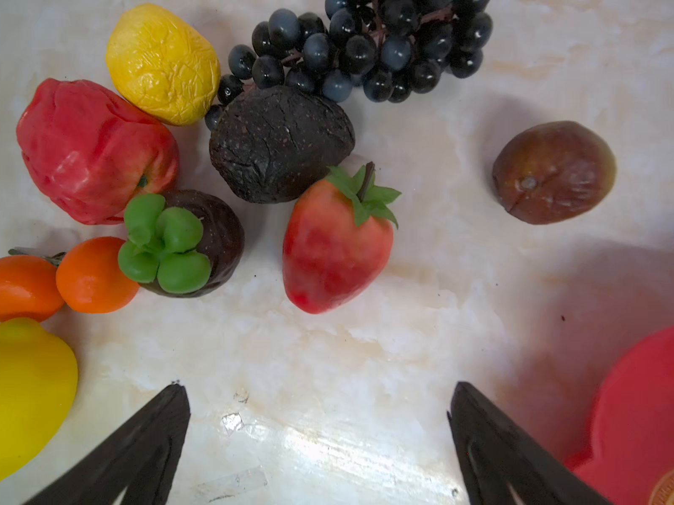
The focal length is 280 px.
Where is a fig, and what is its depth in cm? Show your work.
Pixel: (556, 163)
Edge pixels: (538, 125), (570, 217)
Apparent size = sqrt((570 - 538)^2 + (217 - 125)^2) = 97 px
True size ≈ 4.9 cm
Depth = focal length * true size / apparent size = 280 * 4.9 / 97 = 14.1 cm
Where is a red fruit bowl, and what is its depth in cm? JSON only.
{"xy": [646, 460], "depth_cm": 12.7}
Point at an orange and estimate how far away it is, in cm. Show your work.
Pixel: (96, 290)
Edge pixels: (83, 242), (107, 312)
Apparent size = sqrt((107 - 83)^2 + (312 - 242)^2) = 74 px
True size ≈ 4.0 cm
Depth = focal length * true size / apparent size = 280 * 4.0 / 74 = 15.1 cm
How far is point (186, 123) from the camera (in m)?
0.17
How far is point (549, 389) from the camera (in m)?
0.17
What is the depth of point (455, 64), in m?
0.17
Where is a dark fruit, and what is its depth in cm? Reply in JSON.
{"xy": [242, 55], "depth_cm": 17.0}
